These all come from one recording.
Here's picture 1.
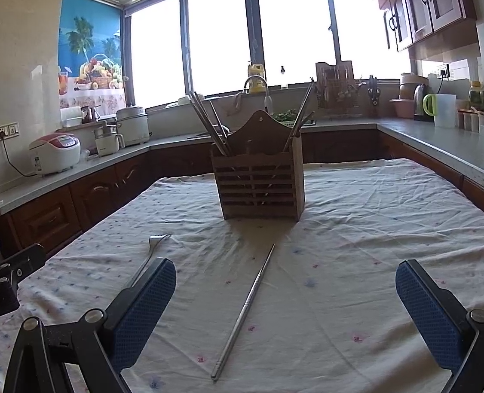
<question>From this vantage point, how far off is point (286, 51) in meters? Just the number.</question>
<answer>1.92</answer>
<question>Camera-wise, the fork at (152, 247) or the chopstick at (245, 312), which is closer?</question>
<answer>chopstick</answer>
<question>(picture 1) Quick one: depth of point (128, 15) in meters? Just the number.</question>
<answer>2.09</answer>
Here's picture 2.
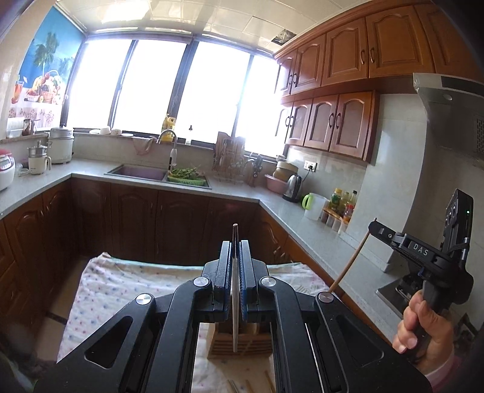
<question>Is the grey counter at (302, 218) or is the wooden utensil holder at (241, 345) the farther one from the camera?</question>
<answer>grey counter</answer>
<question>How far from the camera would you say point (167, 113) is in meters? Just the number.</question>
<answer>1.65</answer>
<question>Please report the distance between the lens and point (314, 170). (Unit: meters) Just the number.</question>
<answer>1.59</answer>
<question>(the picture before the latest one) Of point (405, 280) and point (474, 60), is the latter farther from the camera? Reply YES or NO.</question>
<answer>YES</answer>
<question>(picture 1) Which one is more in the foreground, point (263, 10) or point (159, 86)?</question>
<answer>point (263, 10)</answer>
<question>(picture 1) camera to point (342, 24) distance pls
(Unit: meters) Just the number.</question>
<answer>1.71</answer>
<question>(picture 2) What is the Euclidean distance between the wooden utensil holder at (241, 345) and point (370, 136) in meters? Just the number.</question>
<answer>1.04</answer>
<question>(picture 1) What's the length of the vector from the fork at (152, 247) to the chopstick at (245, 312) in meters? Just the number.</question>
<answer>0.22</answer>
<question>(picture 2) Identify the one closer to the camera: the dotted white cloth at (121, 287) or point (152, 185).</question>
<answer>dotted white cloth at (121, 287)</answer>
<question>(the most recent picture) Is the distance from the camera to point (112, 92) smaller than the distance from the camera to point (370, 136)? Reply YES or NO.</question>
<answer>NO</answer>
